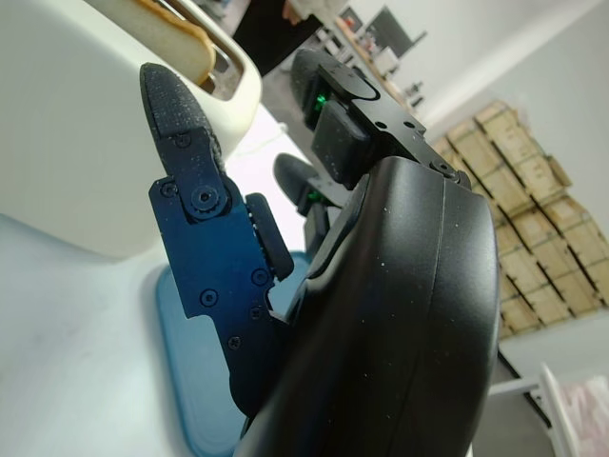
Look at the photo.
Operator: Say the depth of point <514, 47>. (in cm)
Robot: 252.9 cm
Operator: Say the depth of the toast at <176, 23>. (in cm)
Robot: 14.4 cm
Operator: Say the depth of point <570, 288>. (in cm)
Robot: 232.2 cm
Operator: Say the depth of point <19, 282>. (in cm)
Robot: 18.3 cm
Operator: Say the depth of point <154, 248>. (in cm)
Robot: 26.1 cm
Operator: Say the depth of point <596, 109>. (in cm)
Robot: 211.9 cm
